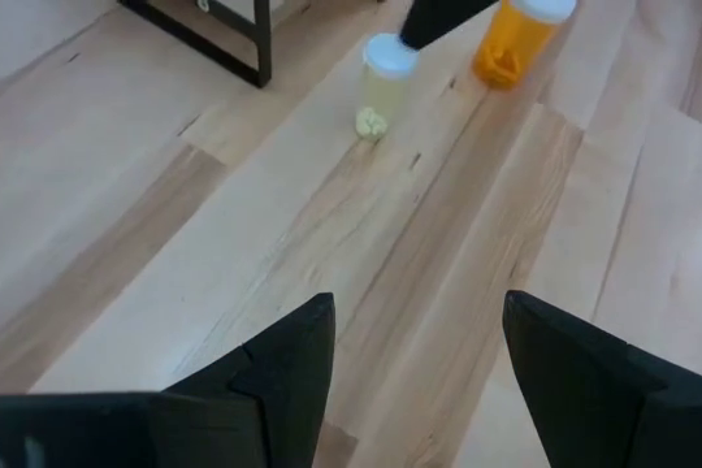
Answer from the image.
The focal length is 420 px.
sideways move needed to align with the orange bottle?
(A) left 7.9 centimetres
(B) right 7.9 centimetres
B
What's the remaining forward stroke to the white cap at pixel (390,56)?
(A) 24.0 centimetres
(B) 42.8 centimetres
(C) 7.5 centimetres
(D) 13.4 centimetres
D
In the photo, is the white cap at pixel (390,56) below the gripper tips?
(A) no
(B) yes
A
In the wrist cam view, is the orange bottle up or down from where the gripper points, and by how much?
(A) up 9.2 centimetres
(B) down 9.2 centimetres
A
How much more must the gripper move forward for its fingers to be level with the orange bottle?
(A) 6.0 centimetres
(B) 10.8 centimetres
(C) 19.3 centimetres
C
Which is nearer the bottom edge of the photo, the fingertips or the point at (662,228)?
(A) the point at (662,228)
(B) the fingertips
B
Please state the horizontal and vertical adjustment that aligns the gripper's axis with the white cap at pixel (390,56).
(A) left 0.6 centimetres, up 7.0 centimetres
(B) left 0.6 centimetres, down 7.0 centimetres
A
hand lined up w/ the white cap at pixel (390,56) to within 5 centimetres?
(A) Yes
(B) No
B
